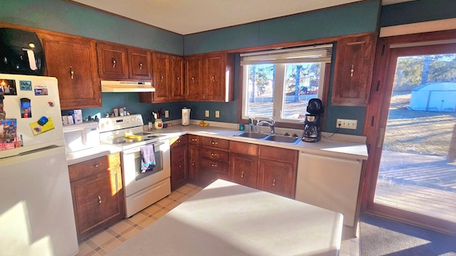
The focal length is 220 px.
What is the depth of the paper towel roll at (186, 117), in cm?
378.4
